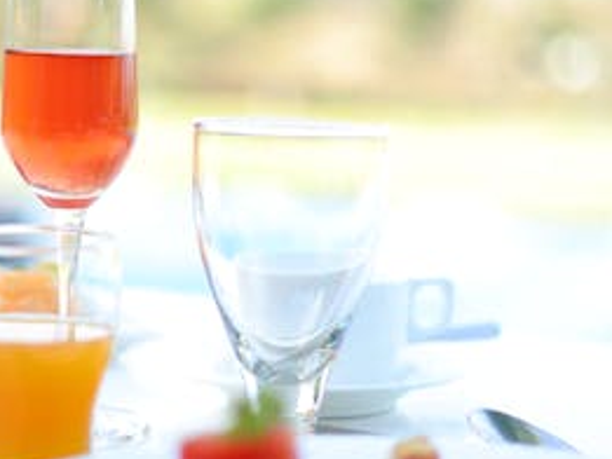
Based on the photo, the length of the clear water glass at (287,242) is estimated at 11.8 centimetres.
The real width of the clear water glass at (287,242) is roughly 6.8 centimetres.
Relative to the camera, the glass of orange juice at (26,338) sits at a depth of 92.3 centimetres.
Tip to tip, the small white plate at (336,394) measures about 14.7 centimetres.
